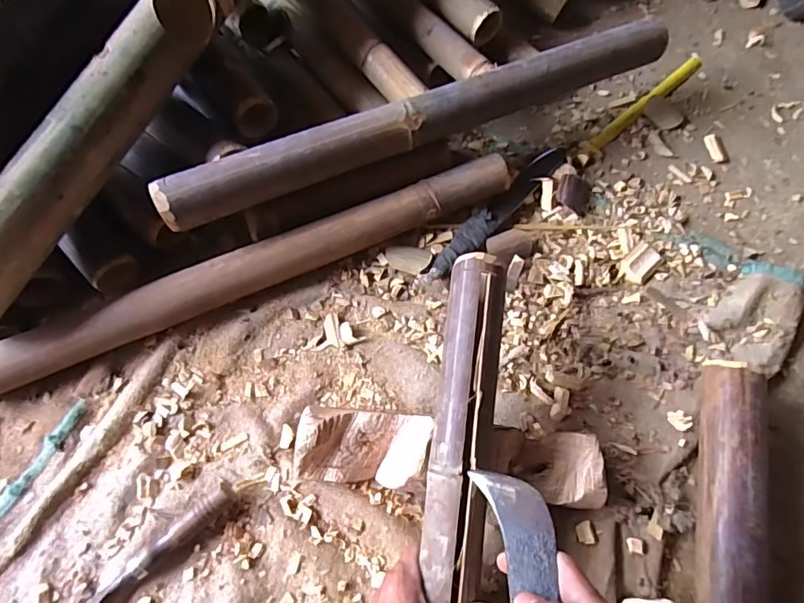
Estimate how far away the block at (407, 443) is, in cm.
50.2
